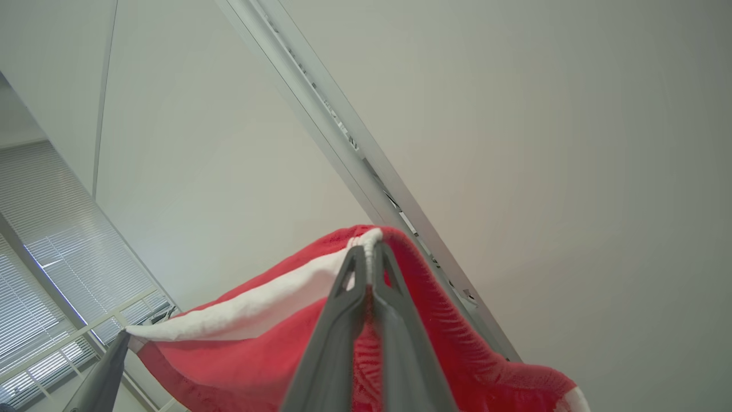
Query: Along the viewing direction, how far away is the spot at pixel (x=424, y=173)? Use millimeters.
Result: It's about 356 millimeters away.
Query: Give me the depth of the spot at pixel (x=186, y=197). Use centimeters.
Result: Roughly 66.3 centimeters from the viewpoint.
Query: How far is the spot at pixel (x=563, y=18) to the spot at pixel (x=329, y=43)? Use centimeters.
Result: About 24.5 centimeters, straight-line.
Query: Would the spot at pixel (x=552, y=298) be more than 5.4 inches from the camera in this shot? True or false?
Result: True.
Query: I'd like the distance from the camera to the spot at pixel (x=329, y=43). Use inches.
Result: It's 13.4 inches away.
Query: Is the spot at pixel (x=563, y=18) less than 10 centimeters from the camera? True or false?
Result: False.
